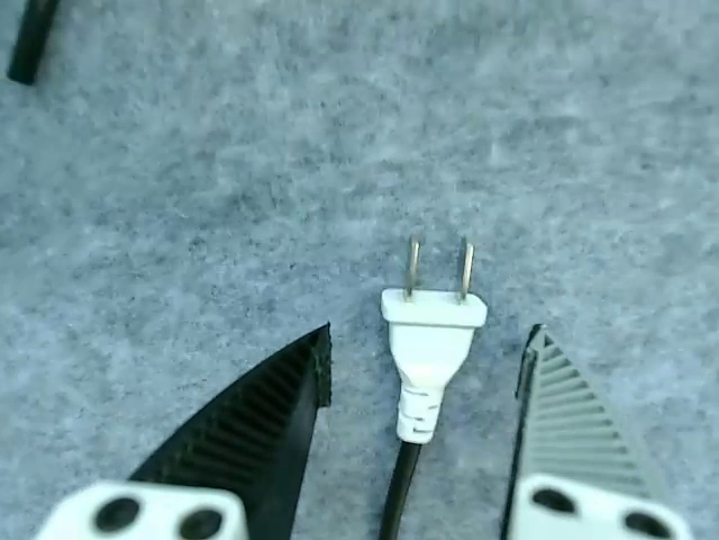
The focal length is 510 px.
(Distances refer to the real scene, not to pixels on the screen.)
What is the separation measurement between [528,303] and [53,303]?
12.0 cm

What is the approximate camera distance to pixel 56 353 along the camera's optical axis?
135 mm

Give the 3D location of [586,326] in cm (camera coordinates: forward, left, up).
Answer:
(12.4, -5.6, -1.4)

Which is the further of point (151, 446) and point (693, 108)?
point (151, 446)

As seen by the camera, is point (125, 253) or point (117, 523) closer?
point (117, 523)

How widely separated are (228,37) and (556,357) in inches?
3.83

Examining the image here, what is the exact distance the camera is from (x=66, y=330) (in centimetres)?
13.3

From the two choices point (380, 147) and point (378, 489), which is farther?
point (378, 489)

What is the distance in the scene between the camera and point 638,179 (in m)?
0.11

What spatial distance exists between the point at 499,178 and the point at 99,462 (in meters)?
0.13

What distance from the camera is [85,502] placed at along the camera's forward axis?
0.07 metres

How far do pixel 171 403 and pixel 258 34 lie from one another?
3.76 inches

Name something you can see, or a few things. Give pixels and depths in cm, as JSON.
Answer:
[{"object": "white two-prong plug", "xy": [429, 338], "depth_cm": 11.9}]

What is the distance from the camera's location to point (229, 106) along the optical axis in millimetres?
114

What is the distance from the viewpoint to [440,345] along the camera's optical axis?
0.393 ft

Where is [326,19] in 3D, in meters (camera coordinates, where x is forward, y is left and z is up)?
(0.107, 0.007, 0.053)

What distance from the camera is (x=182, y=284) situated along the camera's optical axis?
0.416ft

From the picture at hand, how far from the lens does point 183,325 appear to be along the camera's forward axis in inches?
5.11
